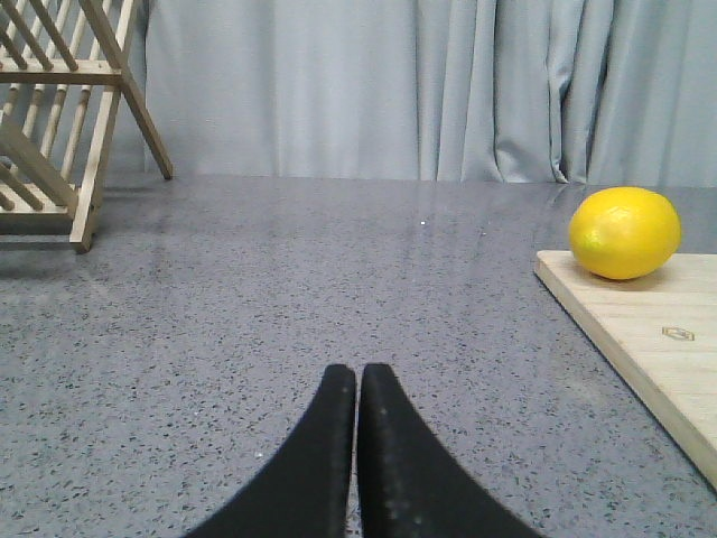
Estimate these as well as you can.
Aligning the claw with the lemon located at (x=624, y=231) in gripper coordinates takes 17.6 cm right and 4.6 cm down.
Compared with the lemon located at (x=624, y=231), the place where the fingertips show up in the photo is lower.
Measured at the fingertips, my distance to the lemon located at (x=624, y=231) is 30.3 cm.
